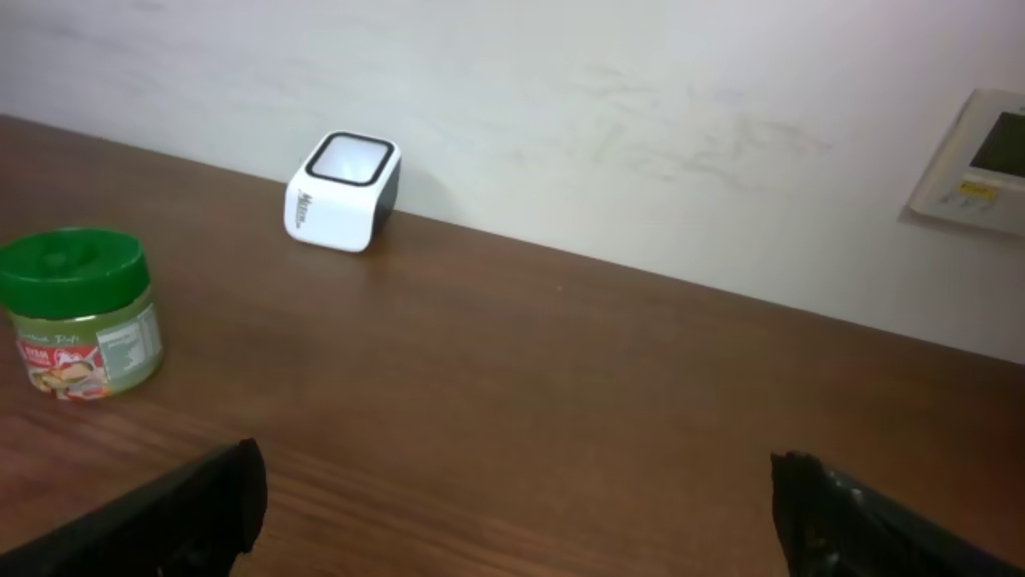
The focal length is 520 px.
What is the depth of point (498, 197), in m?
0.62
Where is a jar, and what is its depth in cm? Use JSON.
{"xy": [76, 295], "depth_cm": 27.3}
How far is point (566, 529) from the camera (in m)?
0.29
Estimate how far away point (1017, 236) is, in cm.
54.3
